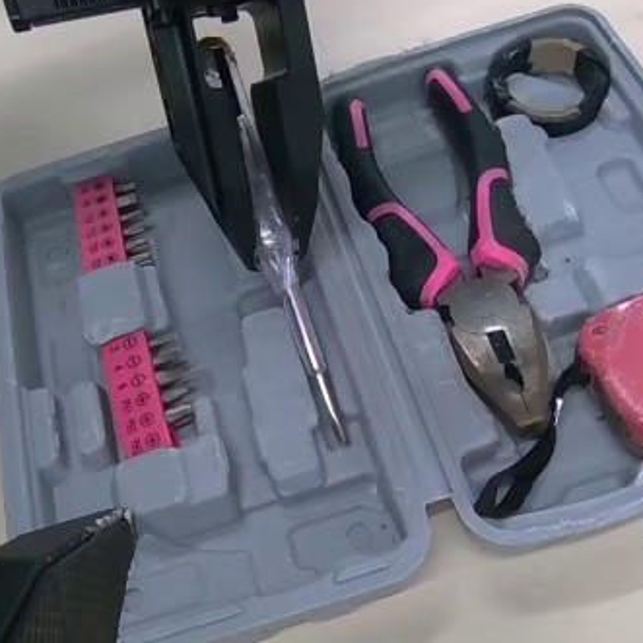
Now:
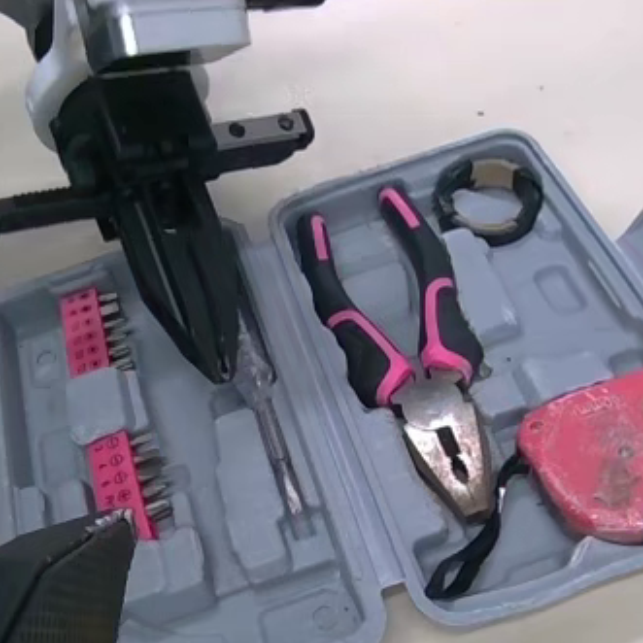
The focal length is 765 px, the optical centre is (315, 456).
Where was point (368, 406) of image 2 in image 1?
[411, 307]
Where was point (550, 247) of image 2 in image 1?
[616, 138]
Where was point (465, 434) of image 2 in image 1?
[520, 338]
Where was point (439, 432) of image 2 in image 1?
[491, 336]
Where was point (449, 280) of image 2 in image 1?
[504, 171]
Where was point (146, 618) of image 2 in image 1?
[165, 532]
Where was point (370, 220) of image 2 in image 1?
[415, 108]
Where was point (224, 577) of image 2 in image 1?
[250, 490]
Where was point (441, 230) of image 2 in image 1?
[495, 117]
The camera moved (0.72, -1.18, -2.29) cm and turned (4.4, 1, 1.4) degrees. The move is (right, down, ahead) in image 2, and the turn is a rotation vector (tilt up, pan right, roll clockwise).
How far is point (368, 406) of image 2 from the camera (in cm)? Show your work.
Match in image 1: (411, 307)
Lens distortion: small
Corrected for the turn = (411, 307) rotated by (-4.4, -1, -1.4) degrees = (393, 365)
Shift in y = 365 - 406 = -41 px
Pixels from centre = 365 - 456 = -91 px
Depth = (focal length × move down - pixels from centre × move ahead) / shift = (765 × (-1.18) - (-91) × (-2.29)) / (-41) = (-902.7 - 208.39) / (-41) = -1111.09 / (-41) = 27.1 cm
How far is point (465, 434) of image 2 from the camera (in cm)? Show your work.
Match in image 1: (520, 338)
Lens distortion: small
Corrected for the turn = (520, 338) rotated by (-4.4, -1, -1.4) degrees = (502, 393)
Shift in y = 393 - 434 = -41 px
Pixels from centre = 393 - 456 = -63 px
Depth = (focal length × move down - pixels from centre × move ahead) / shift = (765 × (-1.18) - (-63) × (-2.29)) / (-41) = (-902.7 - 144.27) / (-41) = -1046.97 / (-41) = 25.5 cm
